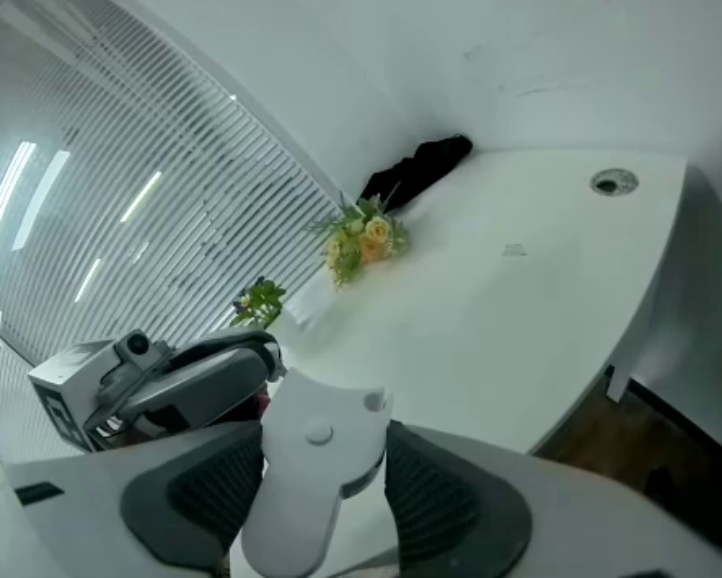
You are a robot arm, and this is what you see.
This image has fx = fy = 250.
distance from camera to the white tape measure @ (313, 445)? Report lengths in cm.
Close to 8.1 cm.
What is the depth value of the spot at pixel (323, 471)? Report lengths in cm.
That's 7.4 cm.
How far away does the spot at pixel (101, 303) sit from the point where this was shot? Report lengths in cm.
46.5 cm.
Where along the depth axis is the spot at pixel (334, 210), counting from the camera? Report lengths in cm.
67.2 cm or so.
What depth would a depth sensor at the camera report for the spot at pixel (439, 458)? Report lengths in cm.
6.2 cm or so.
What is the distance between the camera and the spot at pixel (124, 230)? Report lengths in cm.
45.5 cm from the camera.
